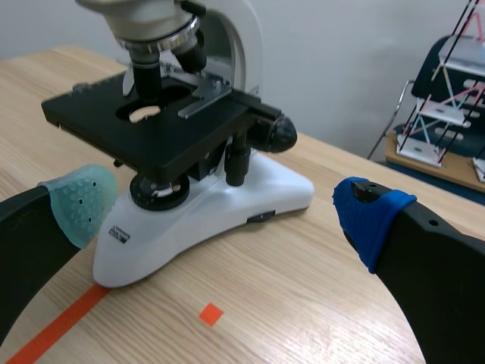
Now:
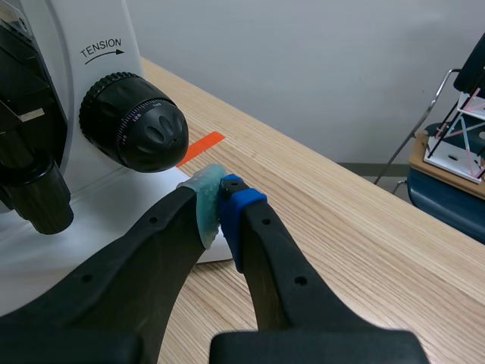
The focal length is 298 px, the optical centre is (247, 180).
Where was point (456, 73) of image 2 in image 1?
[412, 84]
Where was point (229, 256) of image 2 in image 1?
[306, 206]
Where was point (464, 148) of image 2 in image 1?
[425, 141]
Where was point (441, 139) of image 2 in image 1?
[407, 135]
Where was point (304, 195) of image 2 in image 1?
[334, 172]
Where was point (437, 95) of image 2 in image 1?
[400, 101]
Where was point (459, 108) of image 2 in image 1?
[418, 110]
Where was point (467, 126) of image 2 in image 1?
[425, 124]
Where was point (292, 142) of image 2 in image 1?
[316, 140]
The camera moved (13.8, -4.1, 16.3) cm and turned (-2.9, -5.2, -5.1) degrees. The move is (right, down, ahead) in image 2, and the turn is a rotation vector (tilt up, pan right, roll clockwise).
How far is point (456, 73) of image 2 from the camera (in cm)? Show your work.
In image 1: (412, 84)
Lens distortion: small
Without the rotation = (412, 84) rotated by (2.9, 5.2, 5.1) degrees = (462, 78)
Shift in x = 462 - 456 = 6 px, too small to triangulate
Estimated depth: about 95.0 cm
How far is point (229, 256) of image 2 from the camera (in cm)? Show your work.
In image 1: (306, 206)
Lens distortion: small
Without the rotation = (306, 206) rotated by (2.9, 5.2, 5.1) degrees = (332, 198)
Shift in x = 332 - 229 = 103 px
Pixels from centre = 332 - 247 = 85 px
Depth = (focal length * move right - pixels from centre * move ahead) / shift = (298 * 13.8 - 85 * 16.3) / 103 = (4112.4 - 1385.5) / 103 = 2726.9 / 103 = 26.5 cm
